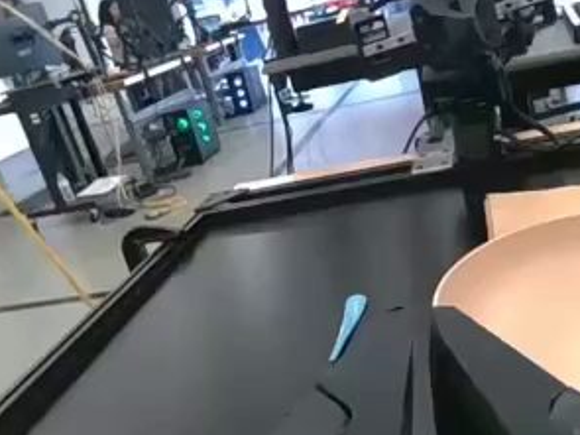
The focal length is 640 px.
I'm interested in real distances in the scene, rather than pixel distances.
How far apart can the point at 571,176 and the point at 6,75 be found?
14.248ft

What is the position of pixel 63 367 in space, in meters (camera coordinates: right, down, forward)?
(-0.191, 0.128, 0.565)

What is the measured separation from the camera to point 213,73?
5589 millimetres

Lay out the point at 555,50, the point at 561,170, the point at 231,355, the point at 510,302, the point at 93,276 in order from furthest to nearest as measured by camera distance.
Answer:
the point at 93,276
the point at 555,50
the point at 561,170
the point at 231,355
the point at 510,302

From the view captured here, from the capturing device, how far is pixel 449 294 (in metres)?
0.41

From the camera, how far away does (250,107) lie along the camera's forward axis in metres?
5.78

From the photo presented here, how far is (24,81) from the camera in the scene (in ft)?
14.56

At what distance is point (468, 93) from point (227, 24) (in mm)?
4864

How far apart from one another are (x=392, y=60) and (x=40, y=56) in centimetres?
431.5

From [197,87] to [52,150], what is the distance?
1.36 metres

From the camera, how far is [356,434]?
0.207ft

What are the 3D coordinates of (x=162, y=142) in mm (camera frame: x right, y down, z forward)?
(-993, -593, 5218)

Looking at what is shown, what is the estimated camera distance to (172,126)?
16.794ft

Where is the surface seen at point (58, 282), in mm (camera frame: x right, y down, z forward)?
(-1207, 343, 3506)

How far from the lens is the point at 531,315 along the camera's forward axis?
0.41m

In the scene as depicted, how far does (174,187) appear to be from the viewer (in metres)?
4.61

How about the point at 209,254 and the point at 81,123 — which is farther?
the point at 81,123

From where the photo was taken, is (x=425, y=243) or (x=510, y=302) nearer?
(x=510, y=302)

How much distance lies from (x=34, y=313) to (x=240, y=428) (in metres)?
3.01

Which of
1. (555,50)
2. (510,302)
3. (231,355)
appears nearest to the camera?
(510,302)

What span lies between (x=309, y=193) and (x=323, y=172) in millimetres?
75

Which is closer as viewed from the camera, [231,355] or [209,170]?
[231,355]

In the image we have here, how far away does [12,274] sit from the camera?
12.500 ft
